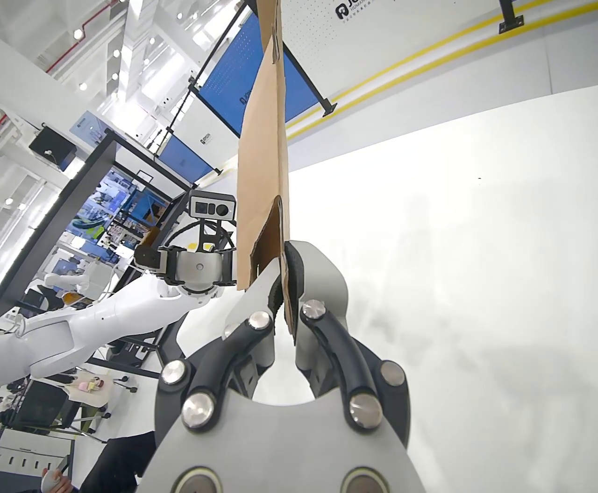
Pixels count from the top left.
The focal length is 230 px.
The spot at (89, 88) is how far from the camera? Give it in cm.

Around 348.4 cm.

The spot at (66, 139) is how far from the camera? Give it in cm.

Around 320.1 cm.

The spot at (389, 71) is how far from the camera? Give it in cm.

Around 180.2 cm.

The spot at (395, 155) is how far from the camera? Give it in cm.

Around 41.0 cm.

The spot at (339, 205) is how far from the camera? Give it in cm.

Around 45.2 cm.

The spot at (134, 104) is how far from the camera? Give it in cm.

Around 394.7 cm.

